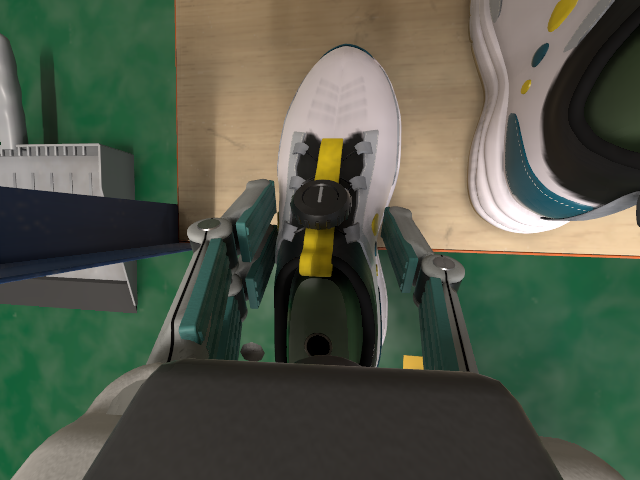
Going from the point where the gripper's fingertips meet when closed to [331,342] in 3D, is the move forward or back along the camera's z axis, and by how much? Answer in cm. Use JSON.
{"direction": "back", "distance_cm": 2.5}

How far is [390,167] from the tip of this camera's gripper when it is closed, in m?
0.055

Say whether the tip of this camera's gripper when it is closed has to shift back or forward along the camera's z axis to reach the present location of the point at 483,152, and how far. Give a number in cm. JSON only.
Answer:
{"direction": "forward", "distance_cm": 5.2}

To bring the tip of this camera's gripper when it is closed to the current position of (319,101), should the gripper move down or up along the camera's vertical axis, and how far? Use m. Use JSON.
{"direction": "up", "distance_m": 0.076}

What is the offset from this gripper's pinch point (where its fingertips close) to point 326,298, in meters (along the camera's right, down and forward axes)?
(-0.002, 0.026, -0.028)

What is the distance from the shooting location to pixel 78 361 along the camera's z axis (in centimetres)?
38.3

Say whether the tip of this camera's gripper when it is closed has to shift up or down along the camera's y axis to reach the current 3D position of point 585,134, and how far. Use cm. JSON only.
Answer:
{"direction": "up", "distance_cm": 4.5}

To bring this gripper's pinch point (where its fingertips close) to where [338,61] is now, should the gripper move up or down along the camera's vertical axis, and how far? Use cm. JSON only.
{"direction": "up", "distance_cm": 10.0}

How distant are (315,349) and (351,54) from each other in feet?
0.526

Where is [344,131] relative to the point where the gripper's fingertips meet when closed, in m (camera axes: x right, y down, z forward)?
(0.008, -0.055, 0.006)

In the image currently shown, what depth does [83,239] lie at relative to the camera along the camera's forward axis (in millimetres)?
160

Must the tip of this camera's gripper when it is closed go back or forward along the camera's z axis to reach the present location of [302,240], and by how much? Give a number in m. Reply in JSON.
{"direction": "back", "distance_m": 0.030}

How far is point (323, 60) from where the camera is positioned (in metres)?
0.157

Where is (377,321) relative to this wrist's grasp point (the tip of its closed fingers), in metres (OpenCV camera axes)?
(0.026, 0.046, 0.009)

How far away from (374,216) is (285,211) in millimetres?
44

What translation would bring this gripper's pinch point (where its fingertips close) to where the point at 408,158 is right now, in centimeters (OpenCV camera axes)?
(6.7, -6.3, 8.1)

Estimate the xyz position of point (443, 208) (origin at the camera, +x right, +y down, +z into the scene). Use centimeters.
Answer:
(9.9, -2.5, 21.3)

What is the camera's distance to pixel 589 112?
122 mm

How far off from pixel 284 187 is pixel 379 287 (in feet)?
0.293

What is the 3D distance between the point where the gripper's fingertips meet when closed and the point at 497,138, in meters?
0.135
